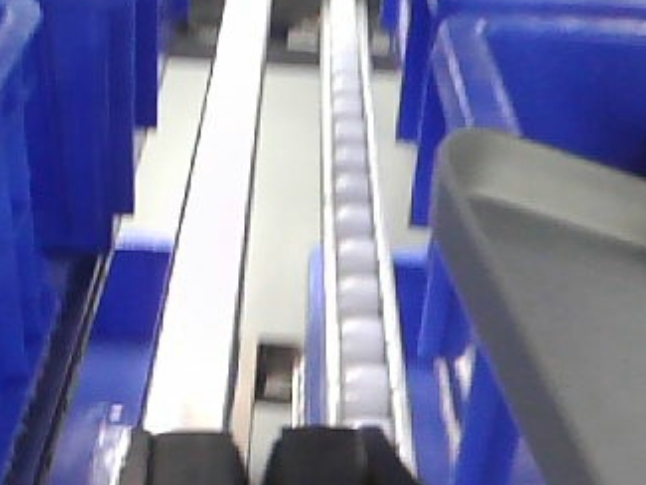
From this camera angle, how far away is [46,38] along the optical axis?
453 millimetres

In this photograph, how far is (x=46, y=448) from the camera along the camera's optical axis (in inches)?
17.60

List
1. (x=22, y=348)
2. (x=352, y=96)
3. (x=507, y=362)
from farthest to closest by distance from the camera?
(x=352, y=96), (x=22, y=348), (x=507, y=362)

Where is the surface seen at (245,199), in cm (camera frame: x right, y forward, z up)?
(-4.6, 58.2, 2.6)

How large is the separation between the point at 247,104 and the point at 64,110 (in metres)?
0.22

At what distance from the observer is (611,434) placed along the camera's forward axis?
29.9 centimetres

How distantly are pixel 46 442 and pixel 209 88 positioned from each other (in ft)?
1.18

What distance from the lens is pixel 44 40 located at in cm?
45.4

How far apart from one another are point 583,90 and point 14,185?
0.910ft

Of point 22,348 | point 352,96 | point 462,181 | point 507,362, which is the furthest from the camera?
point 352,96

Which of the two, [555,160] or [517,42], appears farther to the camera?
[517,42]

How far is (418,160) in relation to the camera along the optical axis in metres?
0.59

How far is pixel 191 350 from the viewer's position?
45.7 centimetres

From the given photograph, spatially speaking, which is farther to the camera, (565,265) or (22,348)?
(22,348)

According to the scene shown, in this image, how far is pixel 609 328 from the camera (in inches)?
13.58

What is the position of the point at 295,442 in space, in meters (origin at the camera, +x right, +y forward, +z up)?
(-0.003, 0.111, -0.023)

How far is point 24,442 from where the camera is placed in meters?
0.44

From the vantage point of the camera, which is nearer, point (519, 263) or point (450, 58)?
point (519, 263)

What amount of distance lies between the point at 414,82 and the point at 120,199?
8.83 inches

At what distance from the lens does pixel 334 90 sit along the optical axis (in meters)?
0.80

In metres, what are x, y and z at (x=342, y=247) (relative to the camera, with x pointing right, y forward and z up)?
(0.012, 0.614, -0.003)

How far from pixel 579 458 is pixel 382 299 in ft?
1.03

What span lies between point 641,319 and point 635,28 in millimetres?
193
